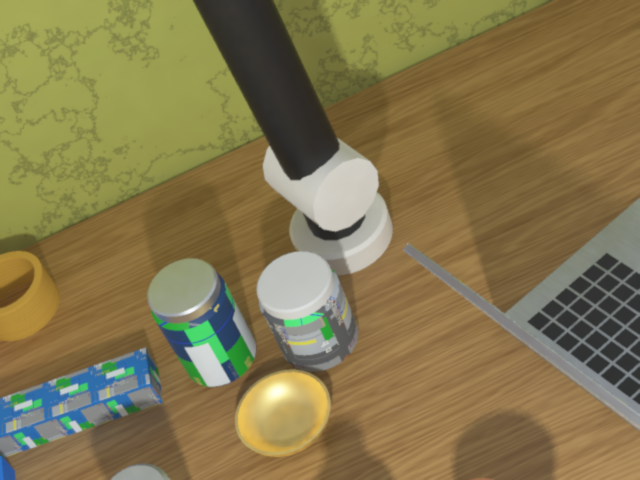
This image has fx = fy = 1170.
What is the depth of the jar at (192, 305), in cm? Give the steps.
True size ≈ 13.7 cm
Edges: (168, 266), (237, 378)
Size in pixels = √((237 - 168)² + (378 - 266)²) = 132 px
Distance from the camera = focal length × true size / size in pixels = 1170 × 13.7 / 132 = 121.4 cm
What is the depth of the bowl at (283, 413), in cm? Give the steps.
True size ≈ 9.2 cm
Edges: (236, 413), (329, 413)
Size in pixels = 329 - 236 = 93 px
Distance from the camera = focal length × true size / size in pixels = 1170 × 9.2 / 93 = 115.7 cm
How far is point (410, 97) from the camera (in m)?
1.41
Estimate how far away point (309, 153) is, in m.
1.15
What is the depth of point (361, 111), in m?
1.42
